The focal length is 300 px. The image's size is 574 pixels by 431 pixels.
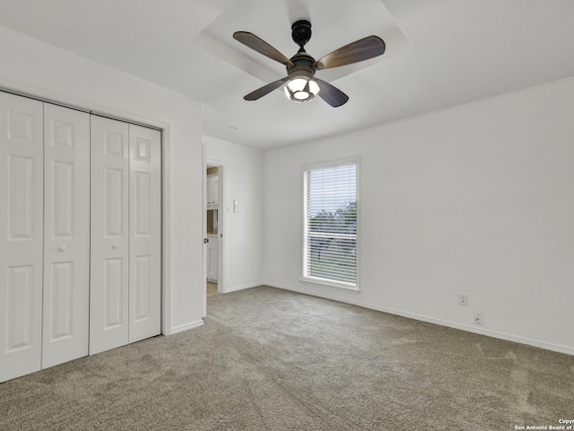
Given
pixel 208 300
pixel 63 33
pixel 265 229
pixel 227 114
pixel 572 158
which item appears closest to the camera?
pixel 63 33

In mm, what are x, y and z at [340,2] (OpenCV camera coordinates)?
(325, -1306, 1863)

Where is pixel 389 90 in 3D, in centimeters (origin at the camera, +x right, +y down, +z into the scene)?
(102, -125, 304)

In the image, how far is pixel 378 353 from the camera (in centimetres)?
278

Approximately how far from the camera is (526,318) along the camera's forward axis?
10.0 ft

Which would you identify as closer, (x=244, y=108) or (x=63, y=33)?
(x=63, y=33)

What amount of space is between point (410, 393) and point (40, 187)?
3145 millimetres

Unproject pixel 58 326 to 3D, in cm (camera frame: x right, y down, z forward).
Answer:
(-185, 90, 239)

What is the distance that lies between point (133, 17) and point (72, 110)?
1015 mm

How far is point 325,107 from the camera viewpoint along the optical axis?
344 cm

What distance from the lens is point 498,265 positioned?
3220mm

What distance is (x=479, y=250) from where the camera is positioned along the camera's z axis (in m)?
3.34

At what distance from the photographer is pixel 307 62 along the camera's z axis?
2.08m

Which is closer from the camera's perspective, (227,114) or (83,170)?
(83,170)

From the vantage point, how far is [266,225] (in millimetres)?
5542

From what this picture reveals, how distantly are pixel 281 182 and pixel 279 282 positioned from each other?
1759mm

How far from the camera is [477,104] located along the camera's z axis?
11.0 ft

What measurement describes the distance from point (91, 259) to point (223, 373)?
1.50m

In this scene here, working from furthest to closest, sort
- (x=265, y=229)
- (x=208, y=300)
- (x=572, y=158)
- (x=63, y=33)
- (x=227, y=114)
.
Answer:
1. (x=265, y=229)
2. (x=208, y=300)
3. (x=227, y=114)
4. (x=572, y=158)
5. (x=63, y=33)

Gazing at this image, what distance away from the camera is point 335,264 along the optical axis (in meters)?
4.62

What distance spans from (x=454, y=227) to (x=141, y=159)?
11.4ft

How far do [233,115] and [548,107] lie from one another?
3262mm

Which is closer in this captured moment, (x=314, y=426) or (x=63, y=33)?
(x=314, y=426)
